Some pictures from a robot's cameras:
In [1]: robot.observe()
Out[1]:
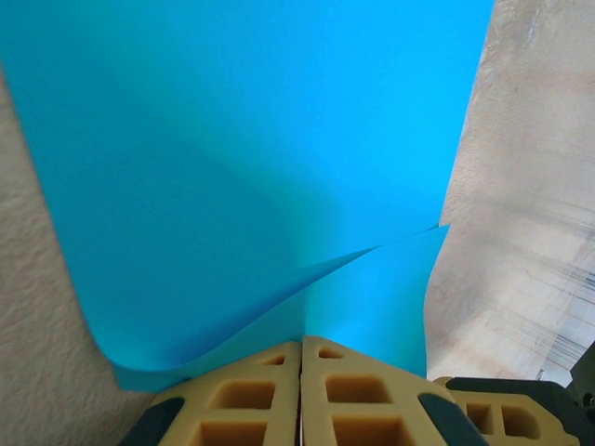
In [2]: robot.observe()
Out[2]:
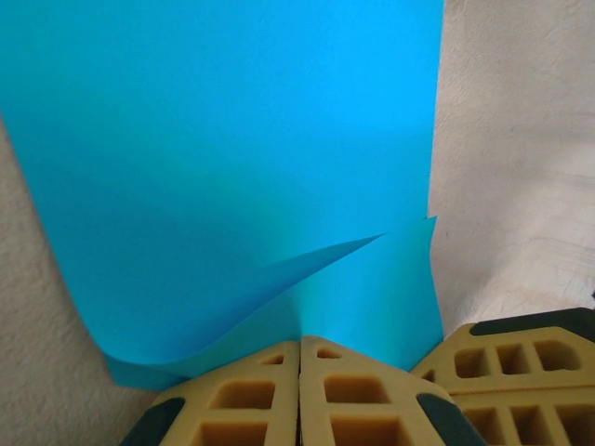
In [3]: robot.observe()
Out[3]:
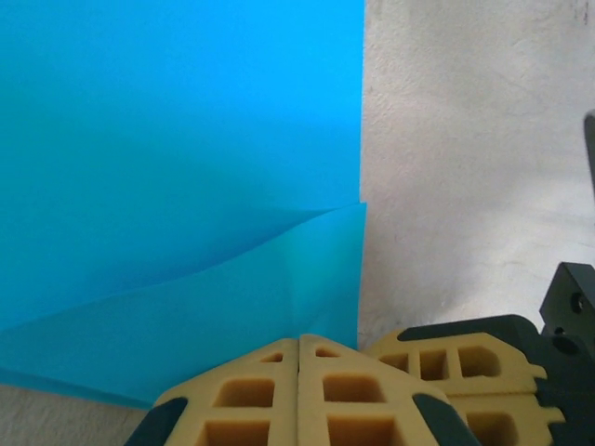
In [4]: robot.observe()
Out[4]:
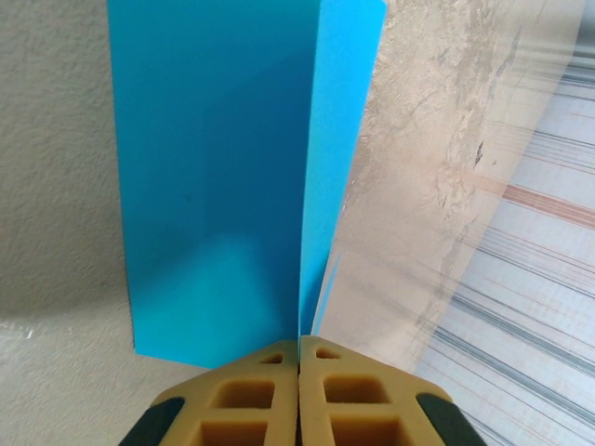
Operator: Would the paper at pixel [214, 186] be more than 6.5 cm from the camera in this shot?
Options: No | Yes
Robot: Yes
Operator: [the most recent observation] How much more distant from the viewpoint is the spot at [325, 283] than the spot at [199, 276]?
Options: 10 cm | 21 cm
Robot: 10 cm
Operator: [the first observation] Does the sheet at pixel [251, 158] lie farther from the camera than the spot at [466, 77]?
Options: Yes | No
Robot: No
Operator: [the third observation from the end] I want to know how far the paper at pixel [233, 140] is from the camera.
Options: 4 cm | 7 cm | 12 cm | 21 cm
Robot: 7 cm
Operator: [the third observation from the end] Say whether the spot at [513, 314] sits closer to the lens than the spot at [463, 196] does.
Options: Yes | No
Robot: No
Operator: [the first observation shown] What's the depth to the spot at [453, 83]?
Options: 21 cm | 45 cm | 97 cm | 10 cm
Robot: 10 cm
